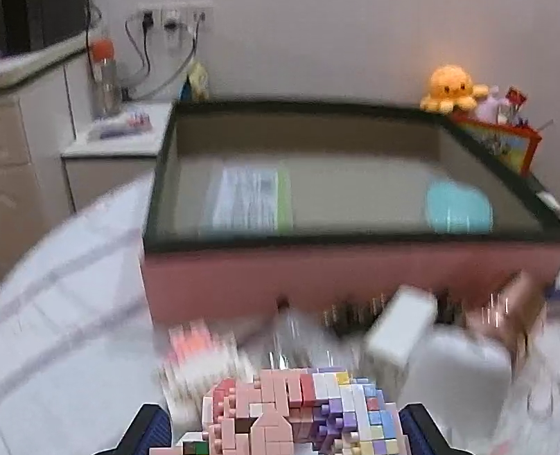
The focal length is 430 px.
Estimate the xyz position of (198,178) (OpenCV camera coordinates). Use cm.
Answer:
(-7.2, -4.5, 37.6)

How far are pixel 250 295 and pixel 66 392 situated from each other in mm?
113

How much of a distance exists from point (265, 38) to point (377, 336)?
4.180ft

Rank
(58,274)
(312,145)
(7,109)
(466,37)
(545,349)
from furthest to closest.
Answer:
(466,37) → (7,109) → (312,145) → (58,274) → (545,349)

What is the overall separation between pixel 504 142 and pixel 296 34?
2.369ft

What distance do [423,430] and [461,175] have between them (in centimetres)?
35.2

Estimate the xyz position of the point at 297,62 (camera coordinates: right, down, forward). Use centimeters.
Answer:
(5.6, -53.9, 131.7)

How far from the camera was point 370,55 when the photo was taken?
4.220ft

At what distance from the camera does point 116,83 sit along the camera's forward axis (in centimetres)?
128.4

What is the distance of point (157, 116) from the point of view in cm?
126.1

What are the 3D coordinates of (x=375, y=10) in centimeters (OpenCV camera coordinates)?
(29.5, -69.7, 120.7)

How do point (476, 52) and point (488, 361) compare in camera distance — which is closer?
point (488, 361)

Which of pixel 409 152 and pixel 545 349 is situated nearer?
pixel 545 349

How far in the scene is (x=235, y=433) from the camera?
0.092 m

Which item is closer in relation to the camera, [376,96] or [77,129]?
[77,129]

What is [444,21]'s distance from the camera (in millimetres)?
1200

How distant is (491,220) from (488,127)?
3.432ft

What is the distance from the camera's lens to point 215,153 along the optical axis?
1.356ft

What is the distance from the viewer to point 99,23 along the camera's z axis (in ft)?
4.054

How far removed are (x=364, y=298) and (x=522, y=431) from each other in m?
0.121

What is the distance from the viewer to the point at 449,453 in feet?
0.265

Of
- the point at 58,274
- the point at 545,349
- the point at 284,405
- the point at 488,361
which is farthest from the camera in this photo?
the point at 58,274

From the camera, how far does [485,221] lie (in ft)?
0.926
